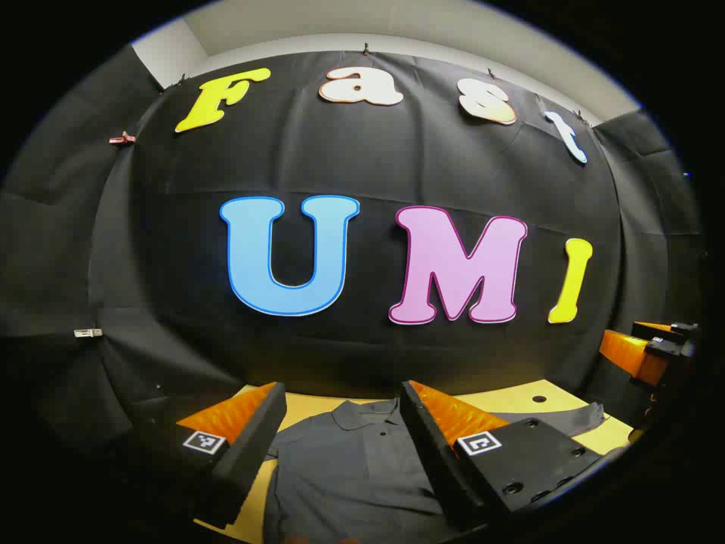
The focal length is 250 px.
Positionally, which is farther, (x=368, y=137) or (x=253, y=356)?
(x=253, y=356)

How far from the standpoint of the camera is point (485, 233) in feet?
1.725

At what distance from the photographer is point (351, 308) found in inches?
21.76

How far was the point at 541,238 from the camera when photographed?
1.747ft

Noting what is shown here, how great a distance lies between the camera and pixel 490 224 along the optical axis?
0.524m

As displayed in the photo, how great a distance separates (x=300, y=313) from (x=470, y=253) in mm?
434

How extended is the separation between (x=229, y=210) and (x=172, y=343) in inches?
19.61

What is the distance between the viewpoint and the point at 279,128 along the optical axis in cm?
49.1

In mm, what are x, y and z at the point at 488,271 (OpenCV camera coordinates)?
(312, -3, 537)

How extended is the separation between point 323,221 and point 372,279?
0.600 feet

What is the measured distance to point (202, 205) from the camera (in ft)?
1.623

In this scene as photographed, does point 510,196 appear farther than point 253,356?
No

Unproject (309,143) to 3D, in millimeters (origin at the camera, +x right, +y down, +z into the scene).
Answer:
(-123, -357, 504)

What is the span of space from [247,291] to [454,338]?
0.535 meters

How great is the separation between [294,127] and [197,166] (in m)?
0.287

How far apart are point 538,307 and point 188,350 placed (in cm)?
106.6

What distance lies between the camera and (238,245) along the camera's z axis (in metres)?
0.514

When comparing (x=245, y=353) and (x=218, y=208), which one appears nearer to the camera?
(x=218, y=208)

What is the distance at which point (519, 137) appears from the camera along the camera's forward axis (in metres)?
0.500

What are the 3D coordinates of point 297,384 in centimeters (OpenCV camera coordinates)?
(-19.2, 38.4, 63.7)

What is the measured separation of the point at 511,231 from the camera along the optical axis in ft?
1.727
